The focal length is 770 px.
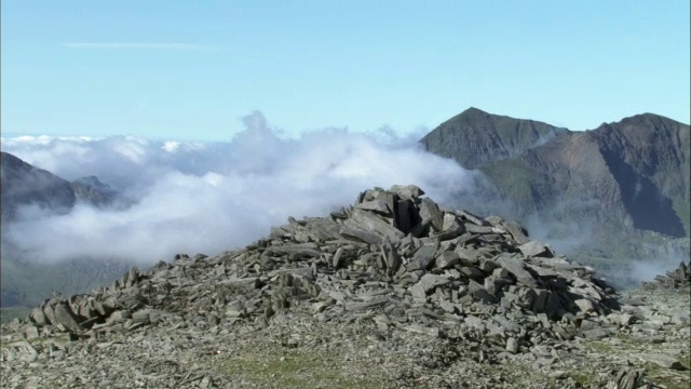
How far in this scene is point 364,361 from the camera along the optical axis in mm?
29172

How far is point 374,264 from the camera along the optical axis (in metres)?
40.9

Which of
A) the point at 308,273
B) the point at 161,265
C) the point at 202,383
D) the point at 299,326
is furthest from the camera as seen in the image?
the point at 161,265

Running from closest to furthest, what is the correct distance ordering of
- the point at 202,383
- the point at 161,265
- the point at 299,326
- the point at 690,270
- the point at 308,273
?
the point at 202,383
the point at 299,326
the point at 308,273
the point at 161,265
the point at 690,270

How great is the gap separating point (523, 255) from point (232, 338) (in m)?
21.6

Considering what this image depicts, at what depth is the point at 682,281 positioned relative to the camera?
199 ft

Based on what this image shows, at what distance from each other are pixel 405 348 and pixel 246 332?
6.99 meters

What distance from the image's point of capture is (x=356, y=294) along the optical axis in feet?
120

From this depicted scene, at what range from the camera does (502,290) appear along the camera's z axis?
39.8 metres

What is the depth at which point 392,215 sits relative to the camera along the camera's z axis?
1827 inches

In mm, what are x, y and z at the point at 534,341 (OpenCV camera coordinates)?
(8518, 6625, 34781)

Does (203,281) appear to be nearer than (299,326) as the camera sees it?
No

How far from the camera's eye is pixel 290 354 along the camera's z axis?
3000 centimetres

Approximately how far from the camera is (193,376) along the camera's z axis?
2827 cm

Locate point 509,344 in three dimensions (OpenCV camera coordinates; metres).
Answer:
(7.01, 6.41, 33.16)

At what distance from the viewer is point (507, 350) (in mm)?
33000

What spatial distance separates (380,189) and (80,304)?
63.4ft

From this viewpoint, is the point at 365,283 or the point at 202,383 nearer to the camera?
the point at 202,383

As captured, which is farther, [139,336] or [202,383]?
[139,336]

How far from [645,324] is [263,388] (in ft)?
80.6

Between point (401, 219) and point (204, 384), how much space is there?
22.1m

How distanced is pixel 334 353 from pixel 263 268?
39.4 feet

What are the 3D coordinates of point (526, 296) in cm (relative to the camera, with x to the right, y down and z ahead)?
(916, 517, 3919)
